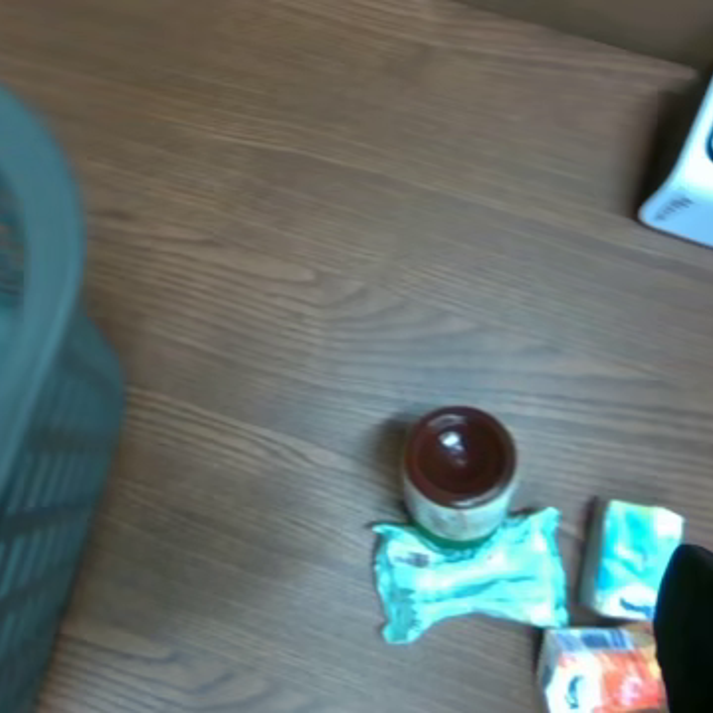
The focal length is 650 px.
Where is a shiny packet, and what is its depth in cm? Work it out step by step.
Location: (496, 577)
Opposite edges: (376, 584), (563, 568)
Size in the image = √((563 - 376)² + (584 - 568)²) = 188 px
Physical size ≈ 12.1 cm
Distance = focal length × physical size / size in the image = 650 × 12.1 / 188 = 41.8 cm
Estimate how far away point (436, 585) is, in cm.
41.2
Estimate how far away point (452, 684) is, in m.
0.431
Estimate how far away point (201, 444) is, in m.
0.461
